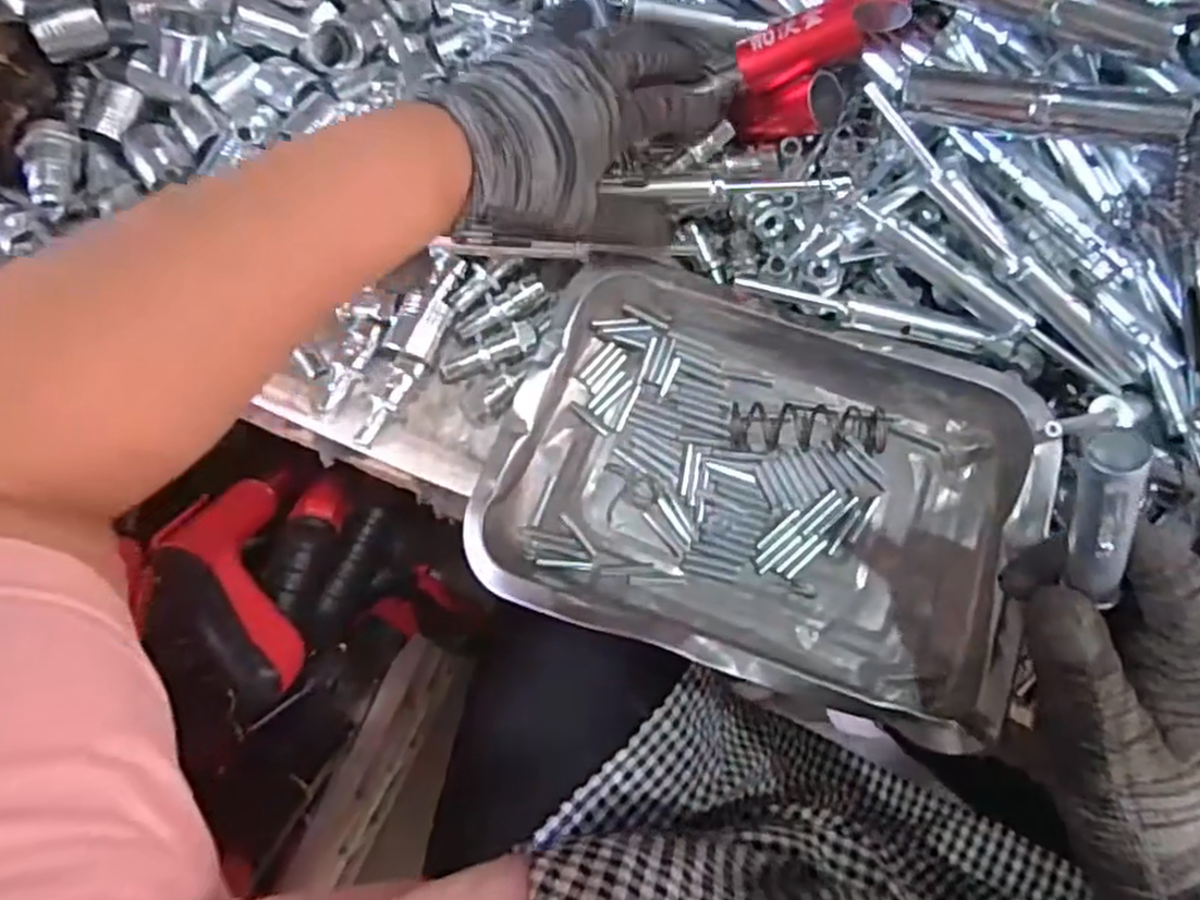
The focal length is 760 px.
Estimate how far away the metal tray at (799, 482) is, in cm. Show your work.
Opposite edges: (486, 459), (1020, 641)
Actual span ≈ 27.9 cm
Span in pixels = √((1020 - 486)² + (641 - 459)²) = 564 px
Depth = focal length × actual span / span in pixels = 760 × 27.9 / 564 = 37.6 cm
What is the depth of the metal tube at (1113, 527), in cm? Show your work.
Opposite edges: (1121, 426), (1090, 601)
Actual span ≈ 5.8 cm
Span in pixels = √((1121 - 1090)² + (601 - 426)²) = 178 px
Depth = focal length × actual span / span in pixels = 760 × 5.8 / 178 = 24.8 cm
